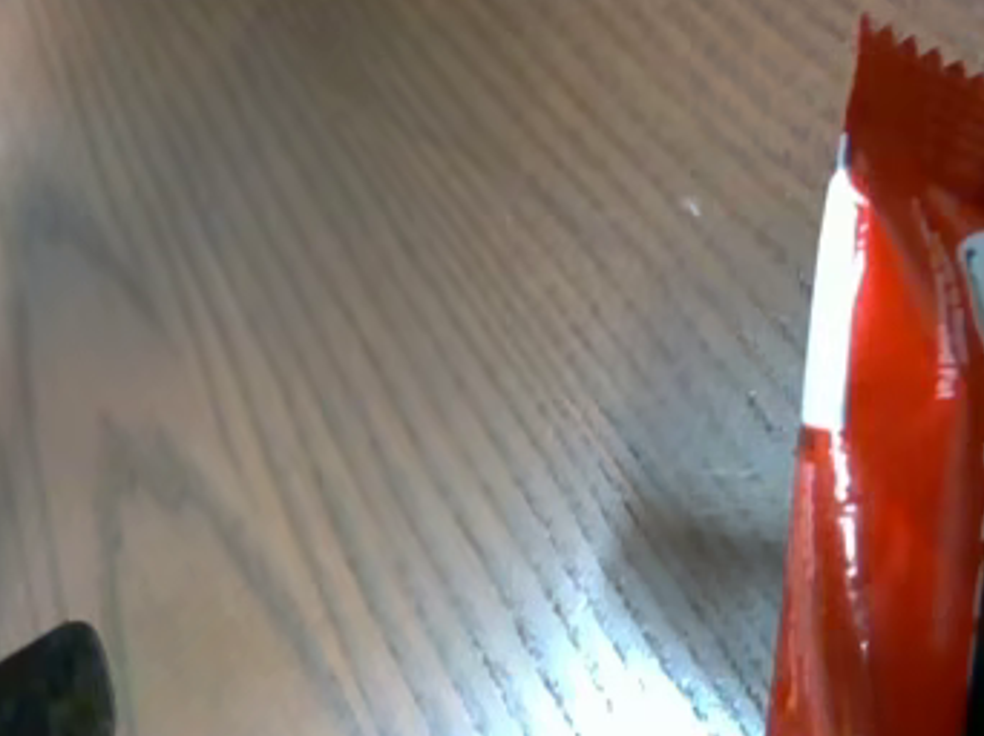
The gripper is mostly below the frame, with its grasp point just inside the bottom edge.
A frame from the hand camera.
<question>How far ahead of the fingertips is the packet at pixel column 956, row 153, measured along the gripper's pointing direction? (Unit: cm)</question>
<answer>About 0.9 cm.</answer>
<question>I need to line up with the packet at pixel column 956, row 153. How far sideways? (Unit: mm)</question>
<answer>My estimate is 40 mm to the right.</answer>
